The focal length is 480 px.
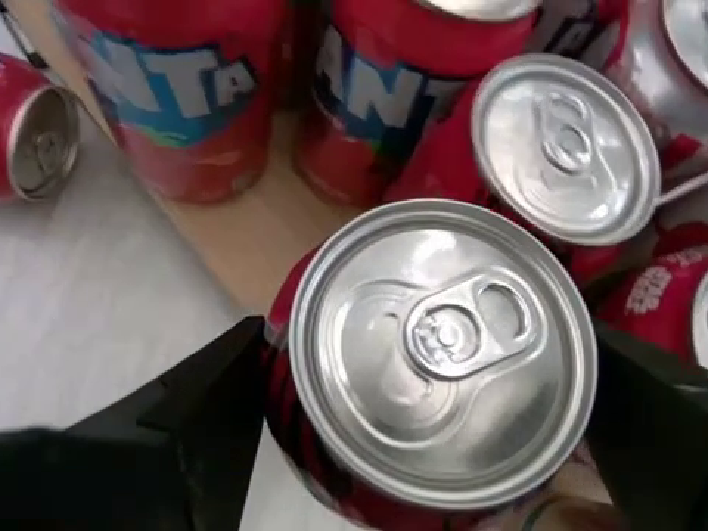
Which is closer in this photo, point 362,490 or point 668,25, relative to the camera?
point 362,490

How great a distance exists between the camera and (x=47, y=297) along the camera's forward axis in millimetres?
239

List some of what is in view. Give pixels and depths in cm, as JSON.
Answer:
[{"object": "red can", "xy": [438, 332], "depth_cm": 8.3}]

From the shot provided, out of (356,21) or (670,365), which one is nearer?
(670,365)

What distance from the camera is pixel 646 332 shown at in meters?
0.13

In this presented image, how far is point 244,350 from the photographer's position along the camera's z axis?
3.44 inches

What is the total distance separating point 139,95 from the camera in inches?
5.58

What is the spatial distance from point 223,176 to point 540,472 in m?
0.17

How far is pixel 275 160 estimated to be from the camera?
0.24m

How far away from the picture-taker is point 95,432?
61mm

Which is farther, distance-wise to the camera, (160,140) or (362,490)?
(160,140)

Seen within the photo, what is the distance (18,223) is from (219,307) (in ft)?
0.36

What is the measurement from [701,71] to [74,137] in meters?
0.27

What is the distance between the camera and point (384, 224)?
3.50 inches

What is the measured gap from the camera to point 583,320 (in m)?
0.09

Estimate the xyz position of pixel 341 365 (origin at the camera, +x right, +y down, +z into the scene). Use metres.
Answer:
(-0.002, 0.017, 0.081)

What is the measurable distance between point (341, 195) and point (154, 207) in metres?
0.11

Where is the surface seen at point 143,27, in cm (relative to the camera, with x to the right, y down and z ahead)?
(-5.2, -5.9, 11.9)
